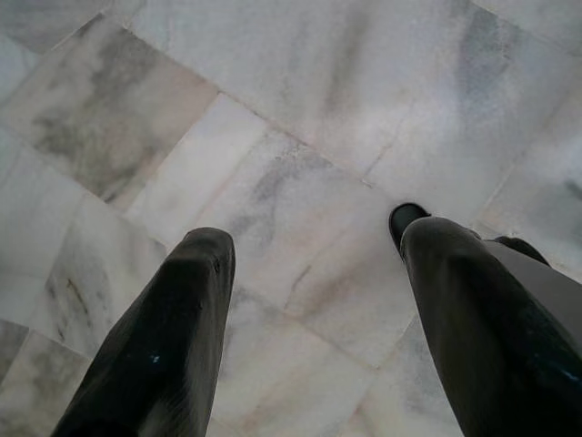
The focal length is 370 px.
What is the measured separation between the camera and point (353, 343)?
25.33 inches

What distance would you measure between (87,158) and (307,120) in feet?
1.430

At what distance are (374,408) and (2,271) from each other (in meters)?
0.809

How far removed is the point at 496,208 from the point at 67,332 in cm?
85.3

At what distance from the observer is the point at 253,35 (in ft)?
2.089

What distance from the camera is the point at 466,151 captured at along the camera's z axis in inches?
23.38

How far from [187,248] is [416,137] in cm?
58.4

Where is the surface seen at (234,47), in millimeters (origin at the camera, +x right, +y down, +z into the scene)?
(-107, -297, 644)

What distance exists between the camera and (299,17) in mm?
621

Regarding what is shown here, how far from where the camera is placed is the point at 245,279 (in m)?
0.671

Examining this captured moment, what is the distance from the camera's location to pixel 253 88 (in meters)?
0.644

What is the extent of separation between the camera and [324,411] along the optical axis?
66.4 cm

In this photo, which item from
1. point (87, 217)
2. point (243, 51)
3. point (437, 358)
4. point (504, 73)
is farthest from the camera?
point (87, 217)

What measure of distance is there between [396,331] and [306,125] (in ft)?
1.251

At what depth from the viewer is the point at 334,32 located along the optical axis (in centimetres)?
61.4

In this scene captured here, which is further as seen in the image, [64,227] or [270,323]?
[64,227]

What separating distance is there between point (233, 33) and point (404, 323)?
1.894ft

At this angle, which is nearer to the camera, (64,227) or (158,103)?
(158,103)

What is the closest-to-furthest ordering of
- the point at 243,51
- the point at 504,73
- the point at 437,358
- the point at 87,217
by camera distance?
the point at 437,358
the point at 504,73
the point at 243,51
the point at 87,217

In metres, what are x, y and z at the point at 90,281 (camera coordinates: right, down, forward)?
(-0.412, 0.126, 0.742)

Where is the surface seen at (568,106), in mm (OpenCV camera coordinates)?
(415, -172, 565)

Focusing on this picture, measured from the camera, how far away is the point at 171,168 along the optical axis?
68.3 cm

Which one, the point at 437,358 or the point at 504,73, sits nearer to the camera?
the point at 437,358
